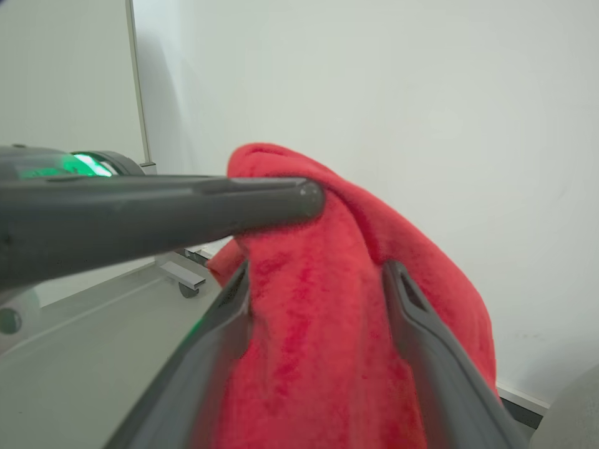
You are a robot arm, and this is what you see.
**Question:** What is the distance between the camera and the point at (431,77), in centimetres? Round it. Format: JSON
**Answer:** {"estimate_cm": 51}

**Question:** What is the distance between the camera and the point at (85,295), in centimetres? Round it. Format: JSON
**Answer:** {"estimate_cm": 79}

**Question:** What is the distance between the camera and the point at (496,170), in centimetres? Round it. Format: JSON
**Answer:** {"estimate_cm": 48}

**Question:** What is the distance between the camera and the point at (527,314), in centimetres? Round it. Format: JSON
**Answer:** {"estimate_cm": 50}

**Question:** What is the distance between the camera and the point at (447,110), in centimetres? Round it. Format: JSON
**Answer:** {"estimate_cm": 51}

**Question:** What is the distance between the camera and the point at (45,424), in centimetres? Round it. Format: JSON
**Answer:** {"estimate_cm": 51}

